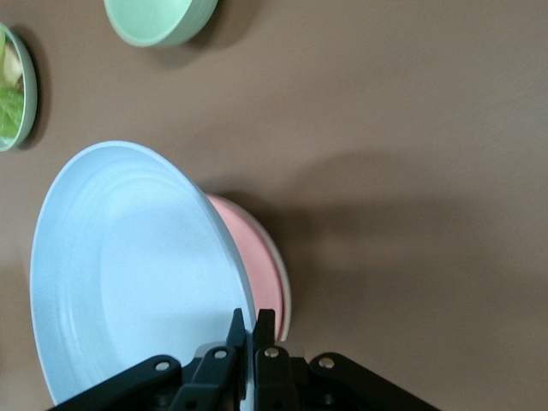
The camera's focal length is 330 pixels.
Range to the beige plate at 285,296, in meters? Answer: 0.287 meters
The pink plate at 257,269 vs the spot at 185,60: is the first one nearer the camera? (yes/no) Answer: Yes
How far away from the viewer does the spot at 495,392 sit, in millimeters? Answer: 237 millimeters
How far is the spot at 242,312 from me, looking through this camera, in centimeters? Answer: 14.2 centimeters
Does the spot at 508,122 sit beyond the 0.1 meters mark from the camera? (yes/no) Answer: Yes
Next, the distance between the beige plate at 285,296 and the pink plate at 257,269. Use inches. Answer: 1.4 inches
